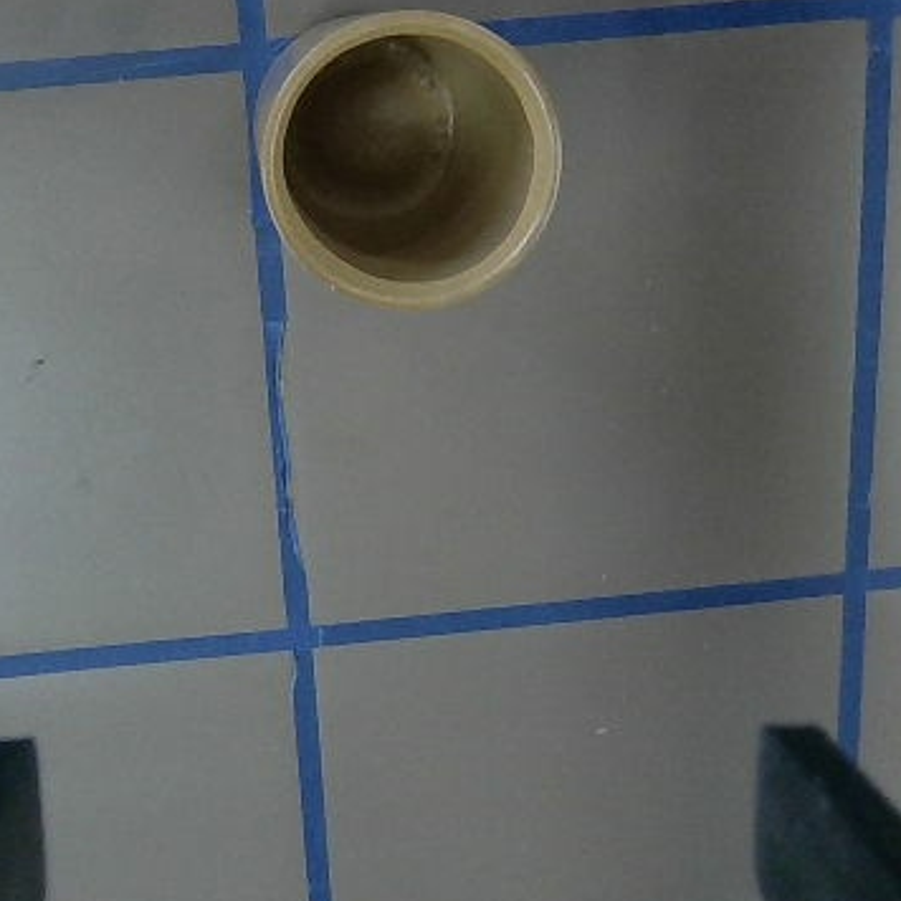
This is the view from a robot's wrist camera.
- distance, fingertips to the centred wooden holder at (x=408, y=158): 0.30 metres
